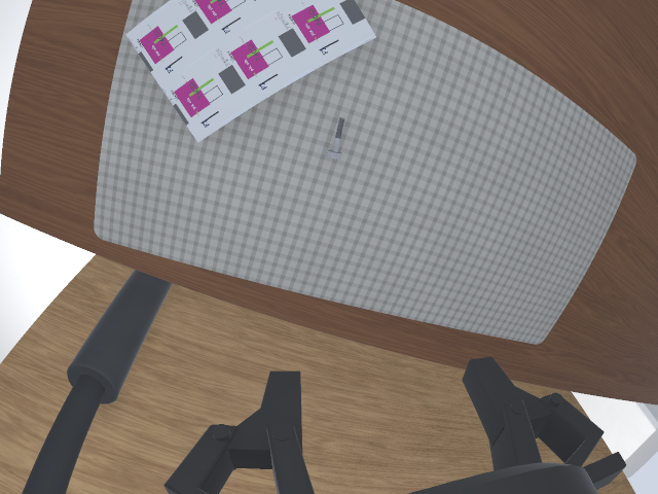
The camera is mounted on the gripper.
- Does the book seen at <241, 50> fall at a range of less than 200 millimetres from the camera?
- No.
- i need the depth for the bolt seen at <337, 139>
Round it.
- ~13 inches.
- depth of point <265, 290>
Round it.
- ~16 inches.
